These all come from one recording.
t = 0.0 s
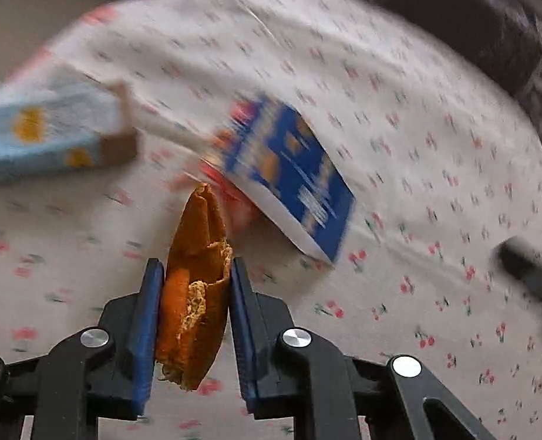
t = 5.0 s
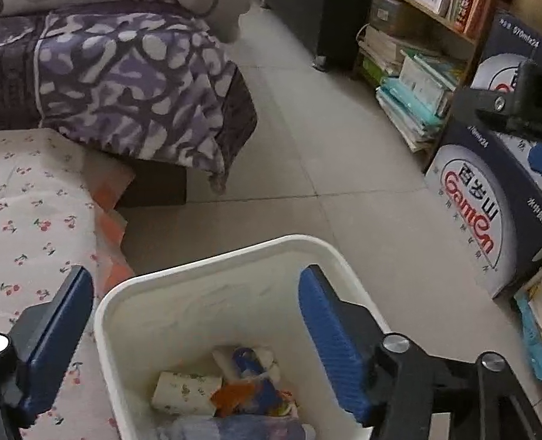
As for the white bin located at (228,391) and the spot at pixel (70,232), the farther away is the white bin located at (228,391).
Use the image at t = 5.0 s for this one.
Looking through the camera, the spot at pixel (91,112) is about 42 cm away.
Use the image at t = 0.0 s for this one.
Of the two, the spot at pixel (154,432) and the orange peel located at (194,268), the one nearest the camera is the orange peel located at (194,268).
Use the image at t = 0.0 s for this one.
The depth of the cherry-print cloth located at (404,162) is 30 cm.
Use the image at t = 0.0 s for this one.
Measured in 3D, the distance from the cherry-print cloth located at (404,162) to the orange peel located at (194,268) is 24 cm.
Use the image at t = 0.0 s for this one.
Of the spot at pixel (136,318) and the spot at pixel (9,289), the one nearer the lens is the spot at pixel (136,318).
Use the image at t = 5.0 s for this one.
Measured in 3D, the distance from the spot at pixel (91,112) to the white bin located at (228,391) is 40 cm.
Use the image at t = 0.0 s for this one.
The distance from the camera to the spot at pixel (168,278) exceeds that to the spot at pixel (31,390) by 5 cm.
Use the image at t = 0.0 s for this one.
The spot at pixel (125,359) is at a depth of 7 cm.
